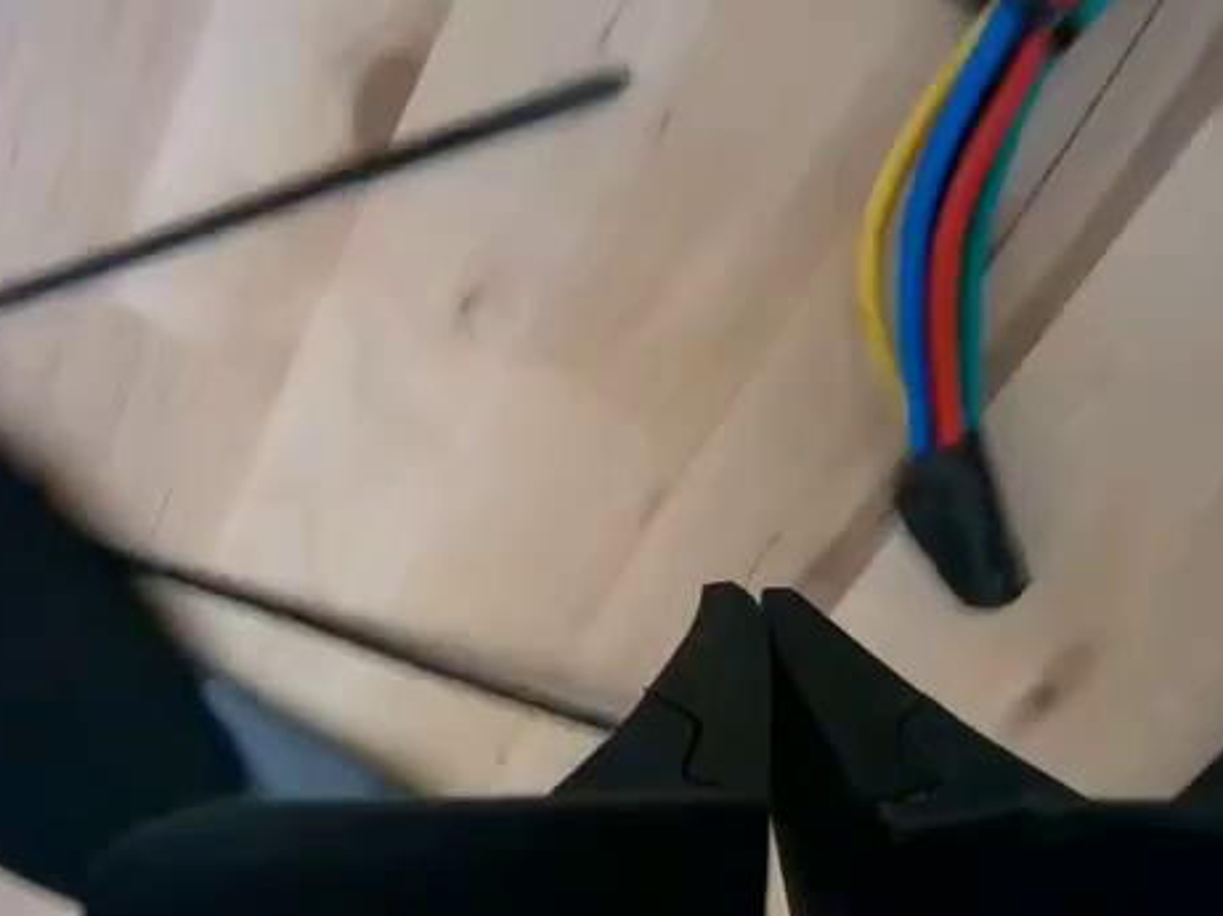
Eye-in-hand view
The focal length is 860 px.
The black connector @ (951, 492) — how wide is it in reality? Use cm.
1.8 centimetres
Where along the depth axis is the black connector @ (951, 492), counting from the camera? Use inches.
6.7 inches
